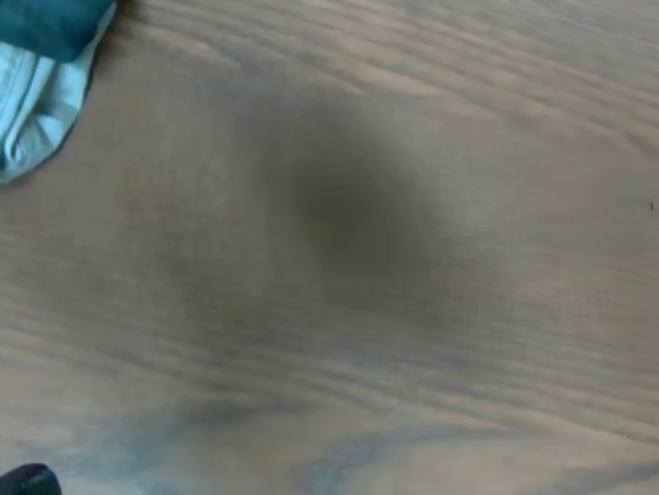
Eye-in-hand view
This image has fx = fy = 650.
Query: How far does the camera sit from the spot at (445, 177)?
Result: The depth is 366mm.
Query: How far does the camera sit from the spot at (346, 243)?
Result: The depth is 345mm.
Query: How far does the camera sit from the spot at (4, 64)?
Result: The depth is 300mm.
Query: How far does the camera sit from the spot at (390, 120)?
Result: The depth is 374mm.
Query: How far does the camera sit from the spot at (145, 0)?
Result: The depth is 381mm.
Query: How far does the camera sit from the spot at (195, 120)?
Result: The depth is 358mm.
